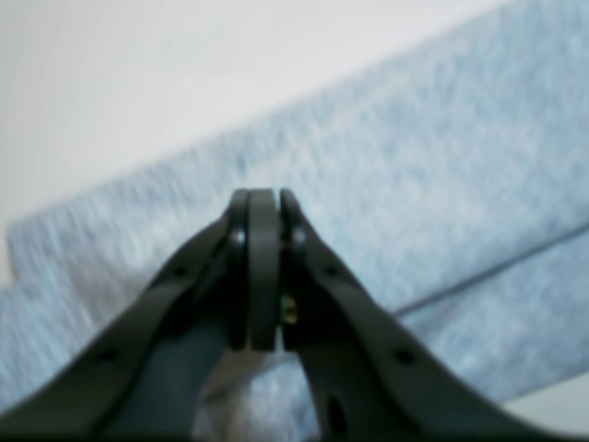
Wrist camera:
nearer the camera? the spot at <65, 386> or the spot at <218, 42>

spot at <65, 386>

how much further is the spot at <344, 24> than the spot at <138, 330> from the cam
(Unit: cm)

10.7

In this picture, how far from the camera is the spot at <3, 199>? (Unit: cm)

18.2

